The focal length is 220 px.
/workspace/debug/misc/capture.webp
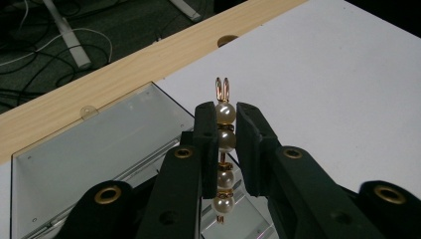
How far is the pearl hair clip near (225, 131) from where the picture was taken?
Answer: 10.8 cm
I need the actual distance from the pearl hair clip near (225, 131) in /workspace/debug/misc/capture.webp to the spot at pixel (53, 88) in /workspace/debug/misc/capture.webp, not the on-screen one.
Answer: 133.7 cm
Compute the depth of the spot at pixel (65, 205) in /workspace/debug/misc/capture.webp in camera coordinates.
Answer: 21.4 cm
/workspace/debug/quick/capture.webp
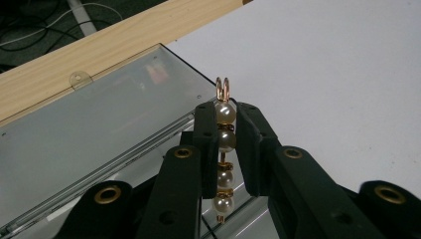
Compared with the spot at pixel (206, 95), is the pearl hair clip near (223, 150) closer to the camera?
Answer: Yep
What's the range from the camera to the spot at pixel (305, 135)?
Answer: 18.2 cm
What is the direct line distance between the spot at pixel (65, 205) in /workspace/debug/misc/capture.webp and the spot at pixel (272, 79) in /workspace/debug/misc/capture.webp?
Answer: 29.0 cm
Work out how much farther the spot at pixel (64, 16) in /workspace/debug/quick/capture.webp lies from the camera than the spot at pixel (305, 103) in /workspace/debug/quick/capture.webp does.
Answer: 107.4 cm
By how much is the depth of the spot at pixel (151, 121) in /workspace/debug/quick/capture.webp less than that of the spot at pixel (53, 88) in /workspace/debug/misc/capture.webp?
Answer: 94.3 cm
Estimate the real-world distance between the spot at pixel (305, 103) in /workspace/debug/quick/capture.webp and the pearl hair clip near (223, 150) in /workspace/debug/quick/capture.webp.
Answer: 12.6 cm
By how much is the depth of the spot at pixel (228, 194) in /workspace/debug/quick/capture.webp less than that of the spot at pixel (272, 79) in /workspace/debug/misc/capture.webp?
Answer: 20.4 cm
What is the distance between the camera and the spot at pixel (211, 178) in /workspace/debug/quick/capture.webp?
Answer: 8.5 cm
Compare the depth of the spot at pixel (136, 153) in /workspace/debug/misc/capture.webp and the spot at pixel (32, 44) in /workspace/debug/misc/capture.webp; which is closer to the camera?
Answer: The spot at pixel (136, 153) in /workspace/debug/misc/capture.webp
